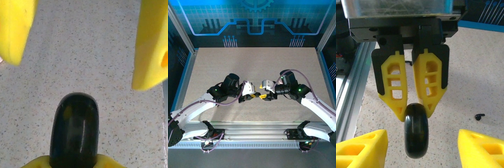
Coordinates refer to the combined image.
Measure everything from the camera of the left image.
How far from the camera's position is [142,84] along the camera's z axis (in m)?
0.07

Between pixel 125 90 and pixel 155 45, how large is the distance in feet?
0.89

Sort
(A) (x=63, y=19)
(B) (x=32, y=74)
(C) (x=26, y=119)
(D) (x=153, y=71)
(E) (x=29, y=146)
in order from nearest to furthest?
(D) (x=153, y=71) → (E) (x=29, y=146) → (C) (x=26, y=119) → (B) (x=32, y=74) → (A) (x=63, y=19)

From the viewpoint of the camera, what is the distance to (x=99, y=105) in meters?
0.32

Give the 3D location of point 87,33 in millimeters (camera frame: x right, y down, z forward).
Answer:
(7, -101, 405)

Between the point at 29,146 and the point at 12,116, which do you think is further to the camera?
the point at 12,116

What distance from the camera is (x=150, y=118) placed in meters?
0.30

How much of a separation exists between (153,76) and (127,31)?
355 mm

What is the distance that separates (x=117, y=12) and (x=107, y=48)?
0.339ft

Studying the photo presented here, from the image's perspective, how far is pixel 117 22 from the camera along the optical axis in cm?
42.0

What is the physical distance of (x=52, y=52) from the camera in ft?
1.25

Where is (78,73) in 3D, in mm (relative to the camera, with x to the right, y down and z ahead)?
(-10, -18, 353)

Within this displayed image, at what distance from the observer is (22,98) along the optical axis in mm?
331

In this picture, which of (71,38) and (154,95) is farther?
(71,38)

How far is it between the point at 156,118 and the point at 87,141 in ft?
0.82

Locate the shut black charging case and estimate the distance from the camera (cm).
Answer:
(73,137), 7.6 cm

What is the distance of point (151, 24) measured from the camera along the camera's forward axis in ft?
0.25

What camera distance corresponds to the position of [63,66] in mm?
363
